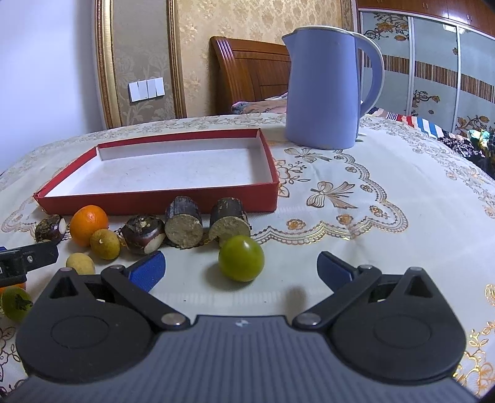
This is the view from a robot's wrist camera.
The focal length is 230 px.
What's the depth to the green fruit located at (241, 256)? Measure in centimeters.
15.3
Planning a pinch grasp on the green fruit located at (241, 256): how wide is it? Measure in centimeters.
3.3
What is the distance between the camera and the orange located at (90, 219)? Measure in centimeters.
18.3
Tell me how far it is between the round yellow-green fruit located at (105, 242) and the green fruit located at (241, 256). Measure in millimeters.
119
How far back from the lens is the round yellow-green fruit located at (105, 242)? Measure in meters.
0.172
